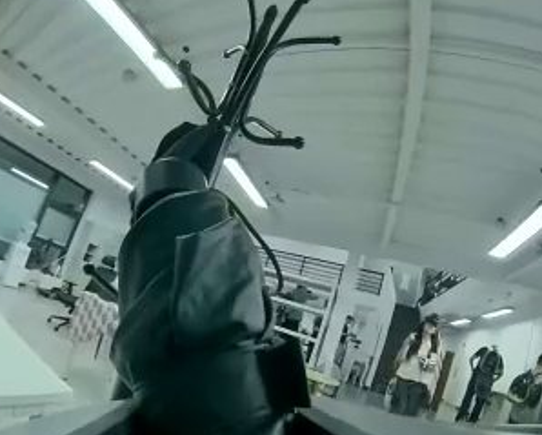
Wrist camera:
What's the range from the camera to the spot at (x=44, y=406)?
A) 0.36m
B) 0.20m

A

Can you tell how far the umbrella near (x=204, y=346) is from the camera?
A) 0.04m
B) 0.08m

B

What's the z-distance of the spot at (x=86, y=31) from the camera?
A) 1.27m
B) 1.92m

B

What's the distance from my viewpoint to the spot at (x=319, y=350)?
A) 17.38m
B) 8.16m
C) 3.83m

C

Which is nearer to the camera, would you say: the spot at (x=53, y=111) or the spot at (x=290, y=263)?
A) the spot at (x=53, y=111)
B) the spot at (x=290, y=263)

A

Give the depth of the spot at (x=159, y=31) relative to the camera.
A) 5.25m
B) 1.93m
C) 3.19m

B

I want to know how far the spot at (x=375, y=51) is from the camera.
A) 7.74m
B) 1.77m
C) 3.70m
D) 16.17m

B

